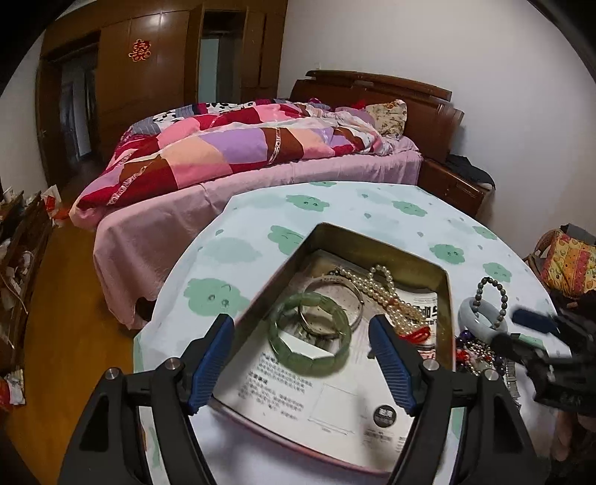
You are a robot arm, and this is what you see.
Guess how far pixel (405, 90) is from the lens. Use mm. 1404 mm
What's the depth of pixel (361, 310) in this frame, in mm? 203 mm
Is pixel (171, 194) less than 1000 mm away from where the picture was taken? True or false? True
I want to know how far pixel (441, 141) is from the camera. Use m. 1.300 m
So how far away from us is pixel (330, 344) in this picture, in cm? 17.6 cm
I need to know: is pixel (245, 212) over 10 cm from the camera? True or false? True
